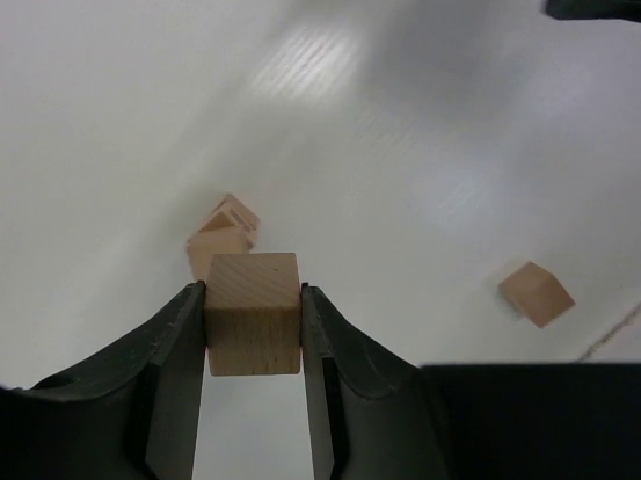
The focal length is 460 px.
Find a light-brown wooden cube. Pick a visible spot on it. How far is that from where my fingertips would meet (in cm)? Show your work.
Where the fingertips would meet: at (253, 292), depth ≈ 14.9 cm
Light-brown wooden cube: at (253, 293), depth ≈ 13.3 cm
Ahead = object depth - fingertip depth = 13.3 - 14.9 = -1.6 cm
Right of the fingertips ≈ 0.1 cm
Down from the fingertips ≈ -0.2 cm
Distance = sqrt(ahead^2 + right^2 + down^2) = sqrt((-1.6)^2 + 0.1^2 + (-0.2)^2) = 1.6 cm
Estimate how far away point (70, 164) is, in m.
0.319
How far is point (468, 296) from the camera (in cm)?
34.1
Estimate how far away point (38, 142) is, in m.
0.315
